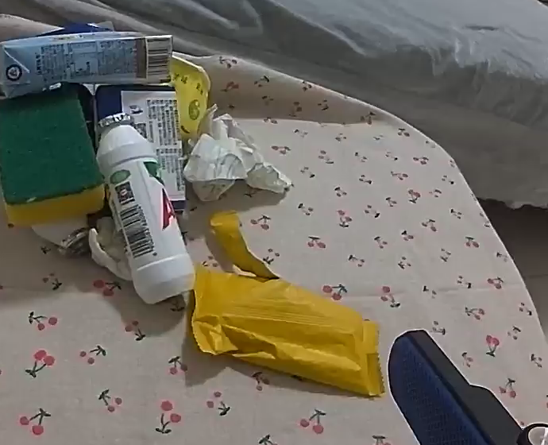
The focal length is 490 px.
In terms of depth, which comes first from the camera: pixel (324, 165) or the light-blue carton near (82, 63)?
the light-blue carton near (82, 63)

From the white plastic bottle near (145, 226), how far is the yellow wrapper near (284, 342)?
10.4 cm

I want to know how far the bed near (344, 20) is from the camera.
48.5 cm

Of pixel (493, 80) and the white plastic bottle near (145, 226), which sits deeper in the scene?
pixel (493, 80)

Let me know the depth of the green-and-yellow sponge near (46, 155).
26.0 cm

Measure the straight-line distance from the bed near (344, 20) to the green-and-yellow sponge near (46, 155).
35.4 cm

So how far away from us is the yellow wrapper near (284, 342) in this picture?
28.1 cm

